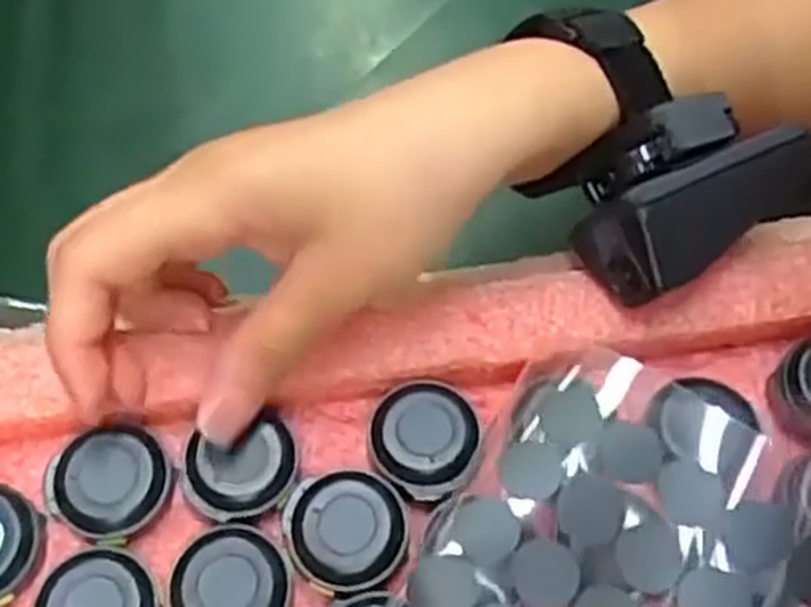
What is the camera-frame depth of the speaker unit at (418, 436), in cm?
25.9
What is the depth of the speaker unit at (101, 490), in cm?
25.2
